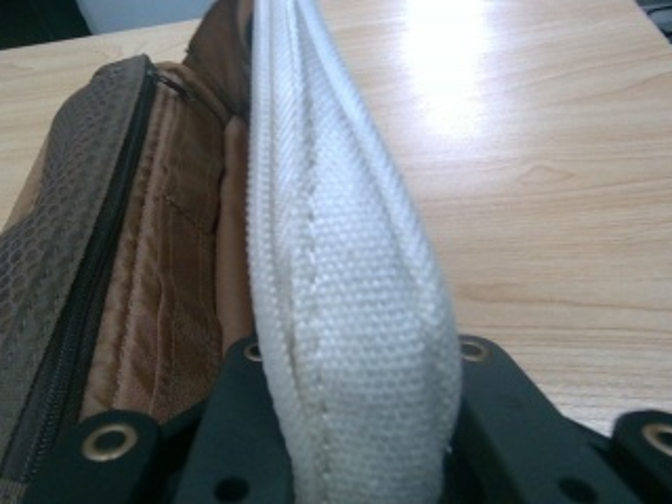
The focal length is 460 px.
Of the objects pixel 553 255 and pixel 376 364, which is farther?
pixel 553 255

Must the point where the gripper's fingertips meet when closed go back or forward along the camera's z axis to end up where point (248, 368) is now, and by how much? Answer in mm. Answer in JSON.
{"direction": "back", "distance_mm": 37}

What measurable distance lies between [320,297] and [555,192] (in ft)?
0.51

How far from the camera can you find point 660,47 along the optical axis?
24.1cm

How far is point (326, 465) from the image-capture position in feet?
0.20

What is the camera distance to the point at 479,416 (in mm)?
63

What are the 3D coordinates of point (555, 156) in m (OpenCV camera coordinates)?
(0.093, -0.041, 0.201)

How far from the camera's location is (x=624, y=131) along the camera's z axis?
20.5 cm

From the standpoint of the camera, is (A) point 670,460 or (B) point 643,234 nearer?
(A) point 670,460

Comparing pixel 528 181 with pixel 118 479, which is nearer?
pixel 118 479

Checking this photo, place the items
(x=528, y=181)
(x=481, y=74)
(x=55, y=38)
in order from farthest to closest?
(x=55, y=38) → (x=481, y=74) → (x=528, y=181)

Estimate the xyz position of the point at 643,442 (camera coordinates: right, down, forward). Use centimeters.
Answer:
(3.8, 2.4, 6.0)

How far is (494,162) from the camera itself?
203 mm

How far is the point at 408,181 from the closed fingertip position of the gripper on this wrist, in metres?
0.10

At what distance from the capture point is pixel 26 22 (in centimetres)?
125.2

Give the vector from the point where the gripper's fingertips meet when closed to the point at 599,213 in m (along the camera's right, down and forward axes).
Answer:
(0.099, -0.021, 0.066)

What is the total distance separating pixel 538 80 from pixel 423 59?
64mm

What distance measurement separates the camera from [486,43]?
0.882 ft

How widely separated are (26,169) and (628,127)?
31.2 cm

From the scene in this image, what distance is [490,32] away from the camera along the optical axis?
27.5 centimetres

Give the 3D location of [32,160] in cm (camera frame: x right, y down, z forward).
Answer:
(-18.3, -5.5, 26.0)

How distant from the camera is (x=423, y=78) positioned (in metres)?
0.25

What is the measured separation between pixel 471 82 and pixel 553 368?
16.0 centimetres

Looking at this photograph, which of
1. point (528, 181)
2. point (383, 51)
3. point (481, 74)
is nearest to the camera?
point (528, 181)

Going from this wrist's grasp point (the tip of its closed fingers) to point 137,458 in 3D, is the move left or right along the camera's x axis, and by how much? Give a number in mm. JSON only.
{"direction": "left", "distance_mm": 24}

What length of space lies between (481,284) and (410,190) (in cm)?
5.5

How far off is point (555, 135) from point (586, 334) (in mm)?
101
